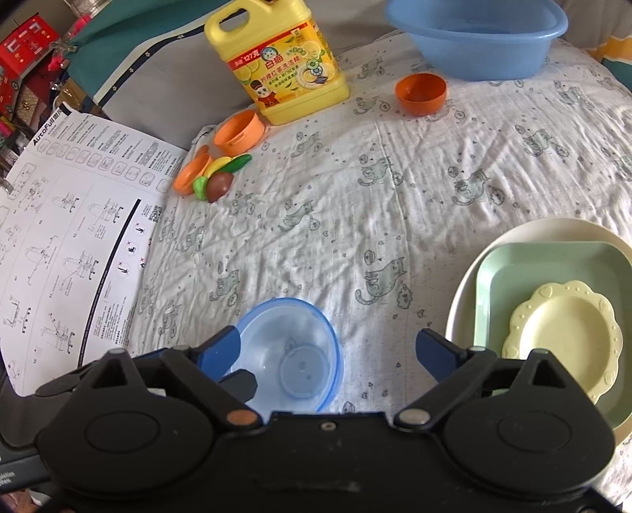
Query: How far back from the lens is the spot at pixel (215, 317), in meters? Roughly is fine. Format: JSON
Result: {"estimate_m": 0.32}
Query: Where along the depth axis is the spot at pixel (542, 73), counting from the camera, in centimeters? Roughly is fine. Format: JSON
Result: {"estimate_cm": 27}
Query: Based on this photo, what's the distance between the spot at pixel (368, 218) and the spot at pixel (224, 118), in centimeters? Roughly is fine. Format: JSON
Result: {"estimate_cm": 52}
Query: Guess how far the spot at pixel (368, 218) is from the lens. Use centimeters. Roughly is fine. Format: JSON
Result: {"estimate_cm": 29}
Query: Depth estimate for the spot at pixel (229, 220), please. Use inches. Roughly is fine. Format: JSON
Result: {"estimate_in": 15}
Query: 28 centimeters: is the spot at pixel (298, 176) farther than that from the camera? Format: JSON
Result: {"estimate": true}
